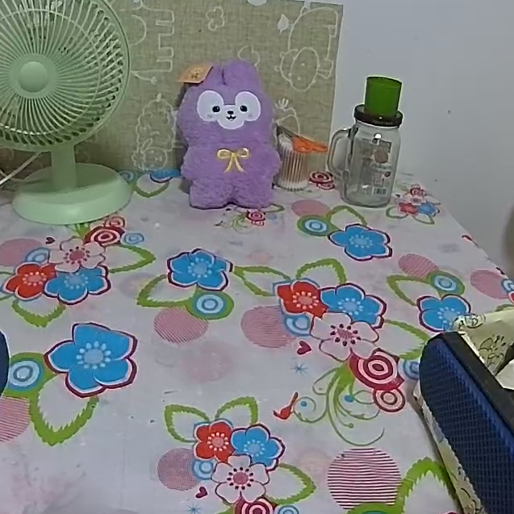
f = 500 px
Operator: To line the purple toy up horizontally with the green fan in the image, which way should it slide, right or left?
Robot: Left.
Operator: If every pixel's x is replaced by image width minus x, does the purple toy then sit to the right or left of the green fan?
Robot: Left.
